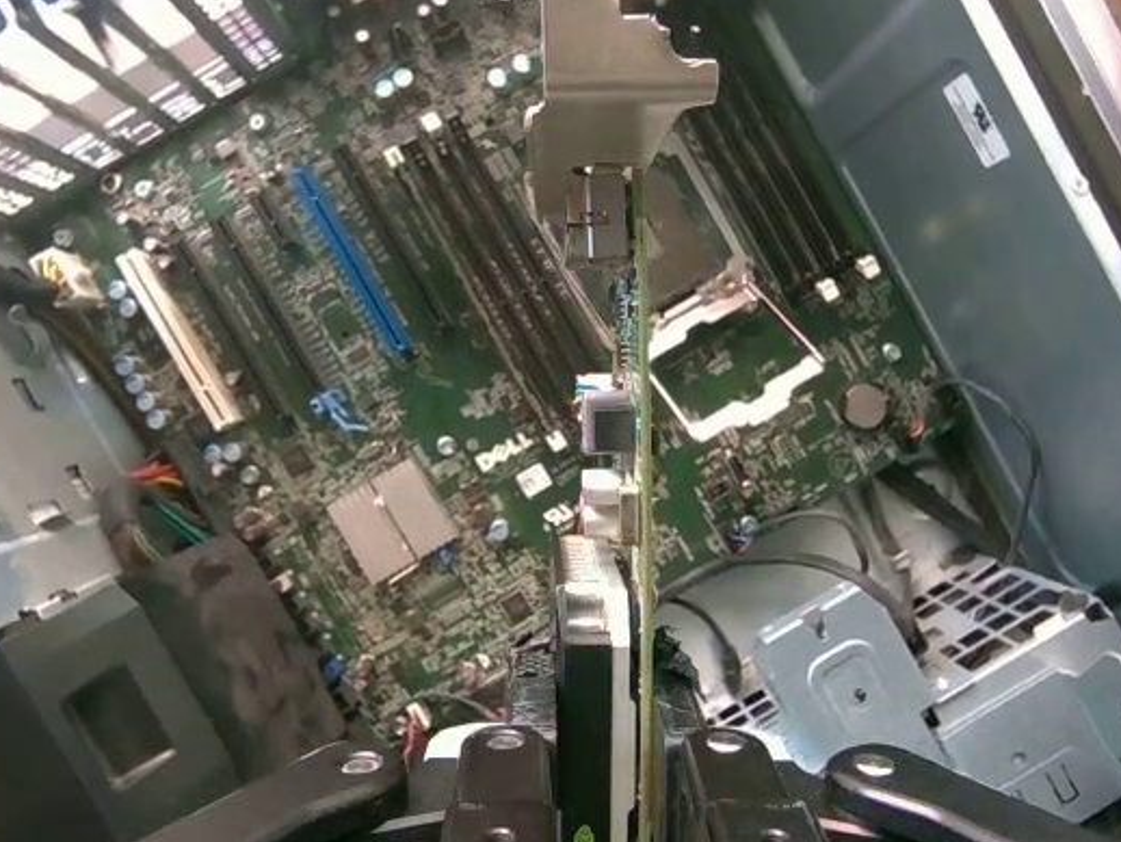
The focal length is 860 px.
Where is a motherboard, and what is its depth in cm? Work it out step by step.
Pixel: (340, 312)
Endpoints: (199, 479), (801, 116)
Size in pixels = sqrt((801 - 199)^2 + (479 - 116)^2) = 703 px
Actual size ≈ 31.1 cm
Distance from the camera = focal length * actual size / size in pixels = 860 * 31.1 / 703 = 38.0 cm
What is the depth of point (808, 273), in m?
0.38
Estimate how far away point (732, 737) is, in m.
0.11
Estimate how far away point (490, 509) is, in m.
0.38
